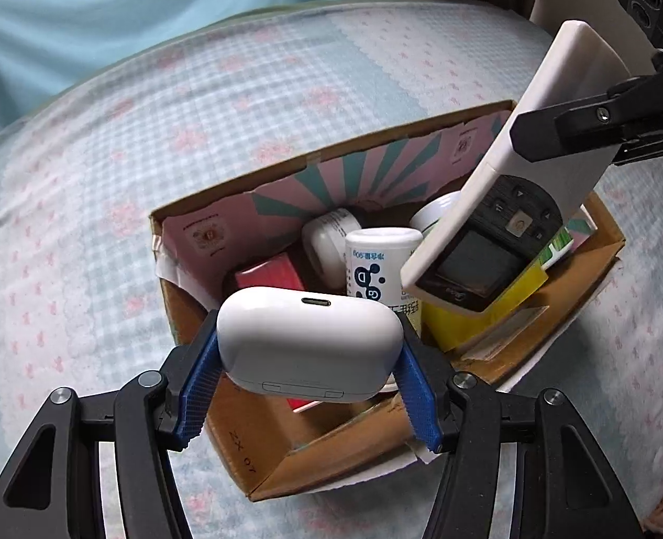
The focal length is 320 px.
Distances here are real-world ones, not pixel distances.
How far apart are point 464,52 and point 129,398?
2.005ft

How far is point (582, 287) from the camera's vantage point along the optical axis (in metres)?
0.171

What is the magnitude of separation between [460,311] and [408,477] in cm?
14.1

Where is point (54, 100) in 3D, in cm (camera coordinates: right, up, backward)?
(-49.2, 28.7, -35.2)

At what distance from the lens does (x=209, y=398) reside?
0.288 feet

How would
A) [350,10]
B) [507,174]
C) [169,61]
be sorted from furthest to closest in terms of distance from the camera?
[350,10] > [169,61] > [507,174]

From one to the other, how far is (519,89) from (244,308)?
0.537 metres

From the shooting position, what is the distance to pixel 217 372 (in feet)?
0.320

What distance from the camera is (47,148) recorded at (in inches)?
12.49

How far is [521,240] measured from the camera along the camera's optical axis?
13.4 cm

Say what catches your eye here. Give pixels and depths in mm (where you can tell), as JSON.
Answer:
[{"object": "box", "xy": [413, 444]}, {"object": "earbud case", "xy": [308, 342], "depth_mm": 90}]

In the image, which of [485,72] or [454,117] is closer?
[454,117]

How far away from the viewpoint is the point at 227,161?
1.026 ft

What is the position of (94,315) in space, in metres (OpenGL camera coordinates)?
(-0.219, -0.049, -0.240)

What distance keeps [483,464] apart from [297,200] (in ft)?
0.658

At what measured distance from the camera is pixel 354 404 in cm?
22.6

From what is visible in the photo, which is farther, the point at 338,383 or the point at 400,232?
the point at 400,232

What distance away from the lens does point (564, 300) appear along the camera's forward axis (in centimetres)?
17.5
